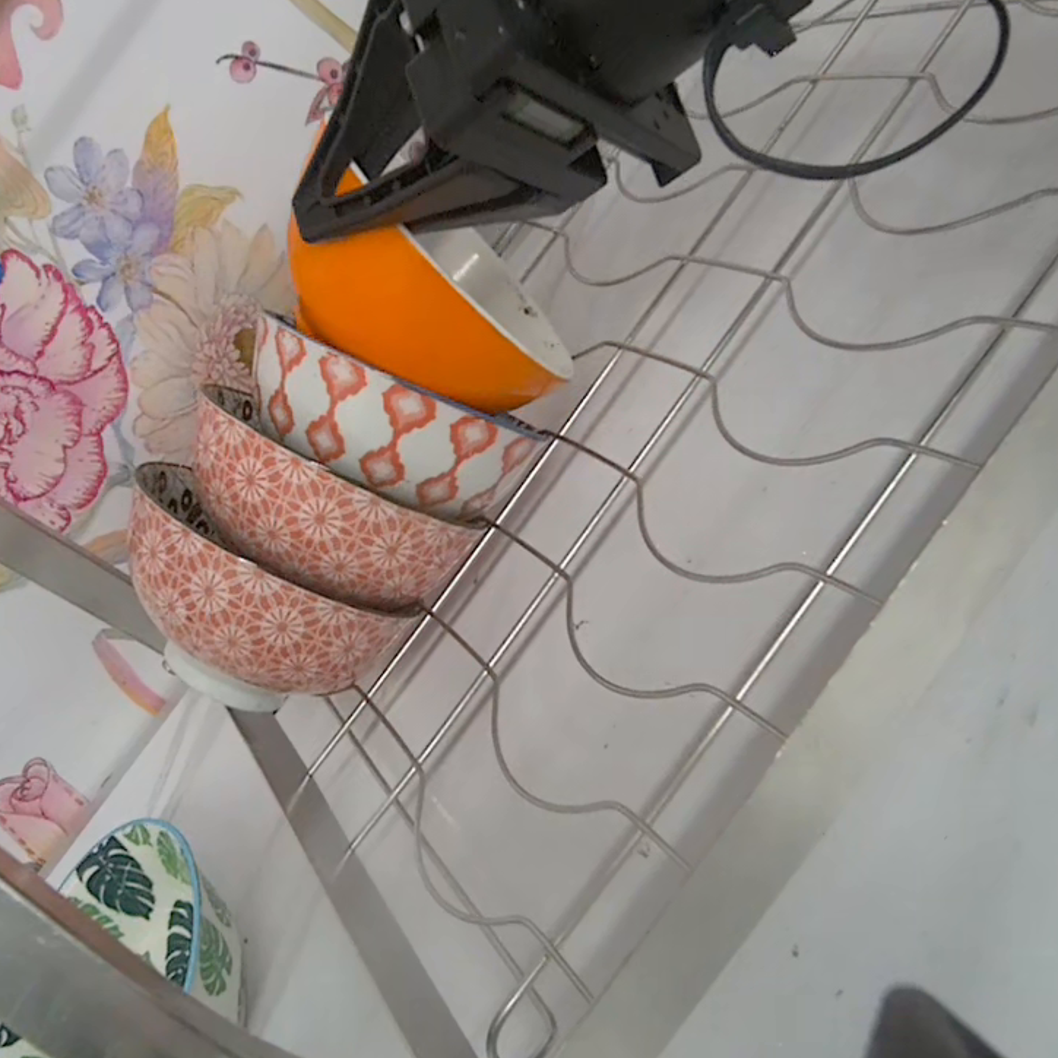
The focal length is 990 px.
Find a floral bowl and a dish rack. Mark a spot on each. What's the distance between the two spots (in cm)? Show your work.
Floral bowl: at (377, 556), depth ~ 32.2 cm
Dish rack: at (816, 463), depth ~ 31.8 cm
Difference across the image ~ 14.4 cm
Depth difference = 32.2 - 31.8 = 0.4 cm
Straight-line distance = sqrt(difference across the image**2 + depth difference**2) = sqrt(14.4**2 + 0.4**2) = 14.4 cm
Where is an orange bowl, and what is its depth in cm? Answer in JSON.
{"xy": [406, 300], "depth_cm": 29.5}
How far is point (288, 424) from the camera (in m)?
0.325
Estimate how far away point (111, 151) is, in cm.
49.2
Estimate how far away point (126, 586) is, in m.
0.417
